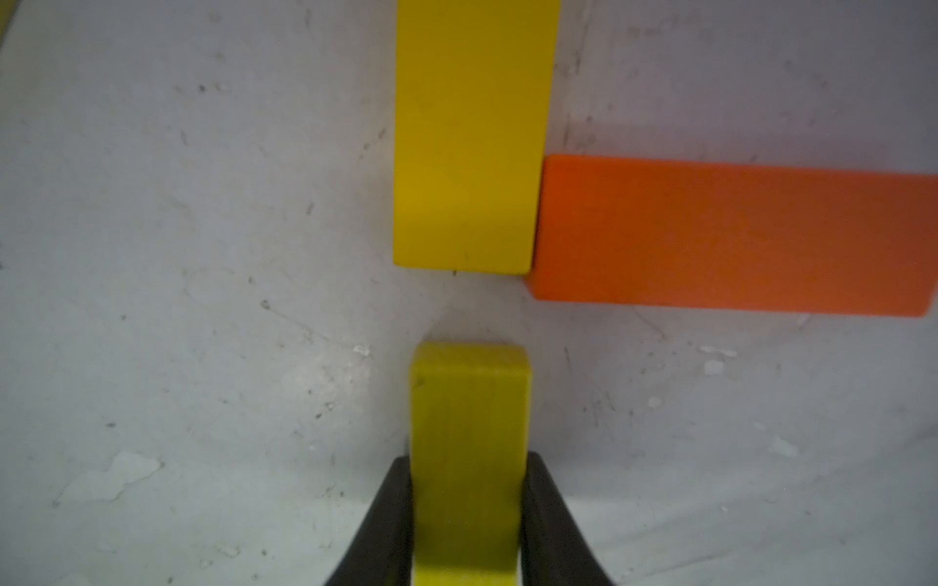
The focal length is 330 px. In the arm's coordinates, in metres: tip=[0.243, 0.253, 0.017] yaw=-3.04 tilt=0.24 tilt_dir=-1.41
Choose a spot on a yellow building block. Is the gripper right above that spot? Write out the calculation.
Yellow building block: pixel (470, 405)
Going straight down, the gripper lands at: (466, 476)
Offset right in the image ~ 0.001 m
Offset up in the image ~ 0.028 m
Image right, in the arm's axes = (cos(yaw), sin(yaw)) = (cos(-3.04), sin(-3.04)) = (-0.995, -0.101)
Image up, in the arm's axes = (-sin(yaw), cos(yaw)) = (0.101, -0.995)
Move = offset right * image right + offset up * image up = 0.001 * (-0.995, -0.101) + 0.028 * (0.101, -0.995) = (0.002, -0.028) m
Target = tip + move = (0.243, 0.253) + (0.002, -0.028) = (0.245, 0.225) m
Distance to move = sqrt(0.002**2 + (-0.028)**2) = 0.028 m
Lined up (within 0.02 m)? 0.028 >= 0.02, so no
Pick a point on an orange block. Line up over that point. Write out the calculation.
Orange block: pixel (735, 234)
Going straight down, the gripper lands at: (466, 476)
Offset right in the image ~ 0.056 m
Offset up in the image ~ 0.066 m
Image right, in the arm's axes = (cos(yaw), sin(yaw)) = (cos(-3.04), sin(-3.04)) = (-0.995, -0.101)
Image up, in the arm's axes = (-sin(yaw), cos(yaw)) = (0.101, -0.995)
Move = offset right * image right + offset up * image up = 0.056 * (-0.995, -0.101) + 0.066 * (0.101, -0.995) = (-0.049, -0.071) m
Target = tip + move = (0.243, 0.253) + (-0.049, -0.071) = (0.194, 0.182) m
Distance to move = sqrt((-0.049)**2 + (-0.071)**2) = 0.086 m
Lined up to begin with (within 0.02 m)? 0.086 >= 0.02, so no
